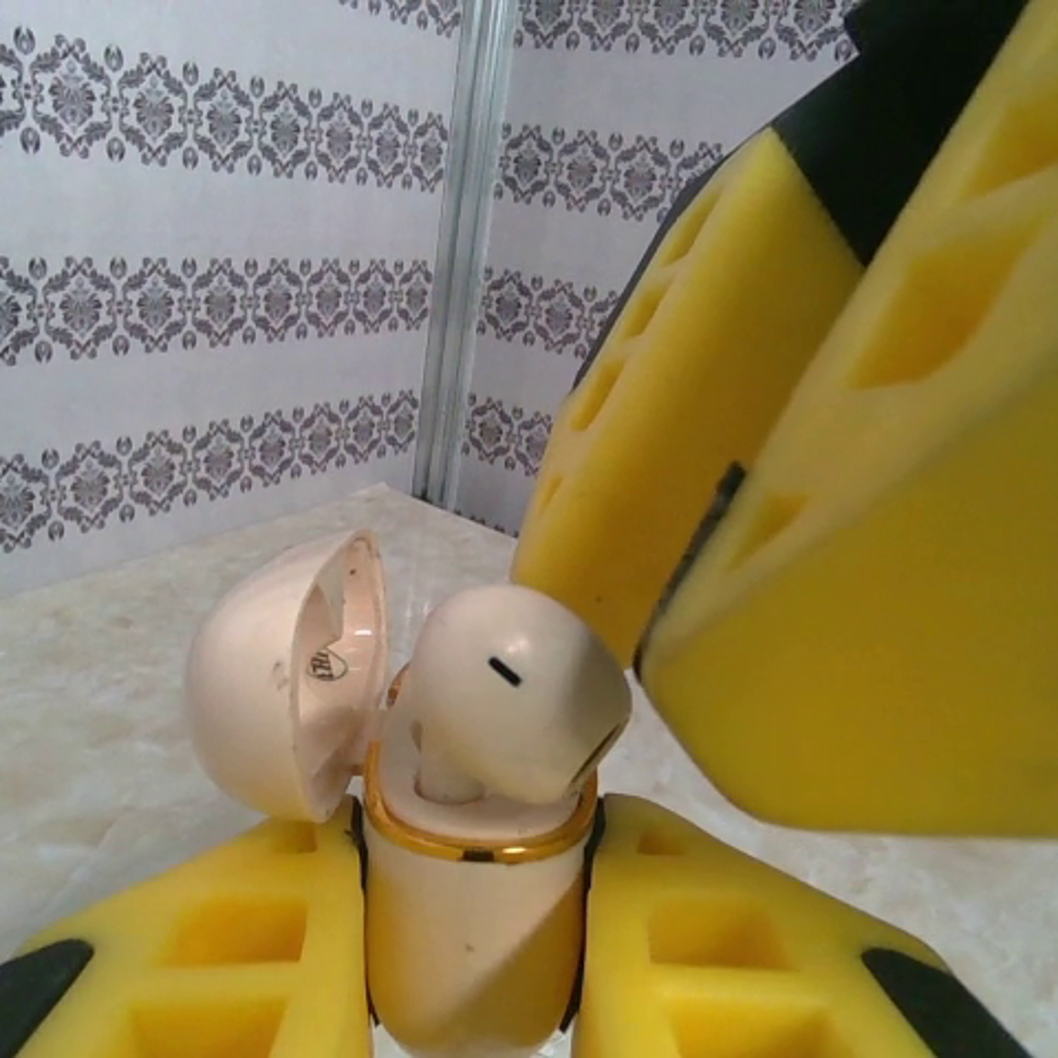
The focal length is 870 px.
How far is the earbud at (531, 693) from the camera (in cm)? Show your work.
Actual size: about 2.0 cm
Endpoints: (402, 691), (629, 696)
Size in the image = sqrt((629 - 402)^2 + (696 - 691)^2) = 227 px
Distance from the camera = focal length * actual size / size in the image = 870 * 2.0 / 227 = 7.7 cm
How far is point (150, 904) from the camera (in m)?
0.075
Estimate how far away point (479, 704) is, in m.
0.073
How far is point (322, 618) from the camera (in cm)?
9.1
